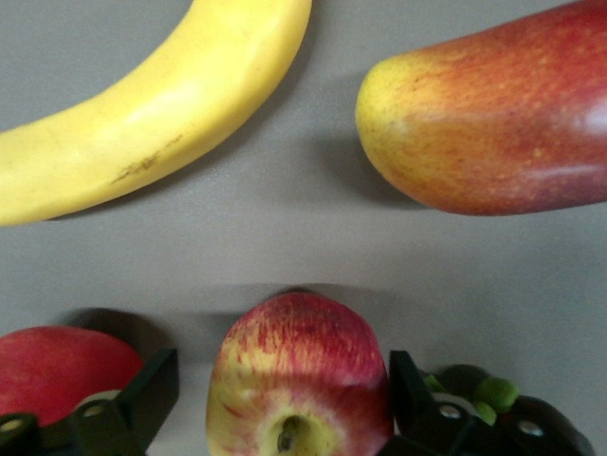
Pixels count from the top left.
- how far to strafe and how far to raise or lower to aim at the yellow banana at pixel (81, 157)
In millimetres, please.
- 70 millimeters to the left / 92 millimeters up.
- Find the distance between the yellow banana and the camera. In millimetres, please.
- 130 millimeters.
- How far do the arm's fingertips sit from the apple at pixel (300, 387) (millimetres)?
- 53 millimeters.
